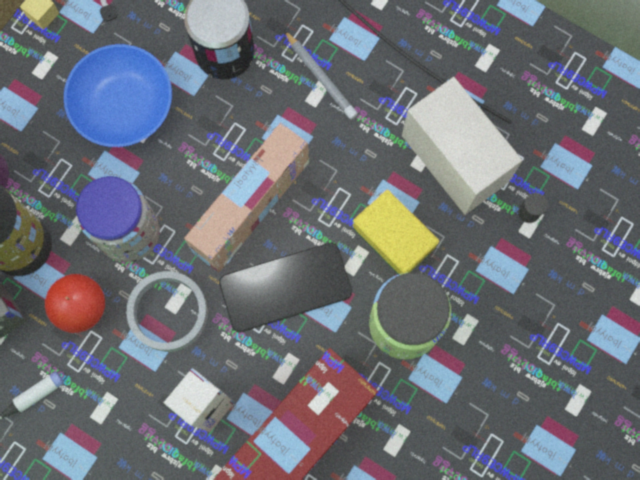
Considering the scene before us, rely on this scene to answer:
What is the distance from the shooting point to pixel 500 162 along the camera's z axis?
1201 mm

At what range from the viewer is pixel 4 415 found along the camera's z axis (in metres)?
1.229

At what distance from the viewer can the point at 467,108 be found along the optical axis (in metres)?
1.215

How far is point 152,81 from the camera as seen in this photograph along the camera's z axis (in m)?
1.315

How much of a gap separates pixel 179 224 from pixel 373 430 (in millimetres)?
334

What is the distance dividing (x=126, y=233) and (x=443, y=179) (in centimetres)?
37.7

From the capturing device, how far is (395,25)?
1.340m

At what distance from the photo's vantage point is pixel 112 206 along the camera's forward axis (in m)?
1.163

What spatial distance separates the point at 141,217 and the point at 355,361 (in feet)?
0.980

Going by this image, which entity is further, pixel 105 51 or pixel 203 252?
pixel 105 51

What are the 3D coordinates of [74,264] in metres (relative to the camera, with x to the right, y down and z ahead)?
(-0.292, 0.029, 1.278)

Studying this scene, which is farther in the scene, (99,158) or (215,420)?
(99,158)

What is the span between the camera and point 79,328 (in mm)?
1220

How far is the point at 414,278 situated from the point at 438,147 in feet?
0.528

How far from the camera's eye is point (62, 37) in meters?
1.339

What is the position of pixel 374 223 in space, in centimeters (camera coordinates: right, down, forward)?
(6.3, -1.9, 125.0)

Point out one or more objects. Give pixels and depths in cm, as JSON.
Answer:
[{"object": "phone", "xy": [285, 287], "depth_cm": 126.3}, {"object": "can", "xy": [220, 37], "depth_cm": 122.1}]
